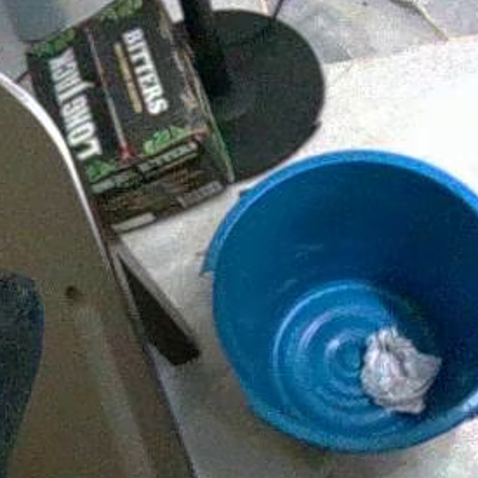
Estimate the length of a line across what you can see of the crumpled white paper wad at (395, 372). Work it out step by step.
True span ~ 8.2 cm
Edges: (383, 407), (407, 338)
Apparent span = sqrt((407 - 383)**2 + (407 - 338)**2) = 73 px
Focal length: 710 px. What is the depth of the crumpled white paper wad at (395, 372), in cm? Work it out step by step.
Depth = focal length * true span / apparent span = 710 * 8.2 / 73 = 79.8 cm
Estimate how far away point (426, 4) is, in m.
0.99
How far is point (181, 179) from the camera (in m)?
0.86
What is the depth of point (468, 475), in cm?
75.0
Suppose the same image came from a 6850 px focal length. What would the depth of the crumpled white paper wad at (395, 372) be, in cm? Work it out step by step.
Depth = focal length * true span / apparent span = 6850 * 8.2 / 73 = 769.5 cm
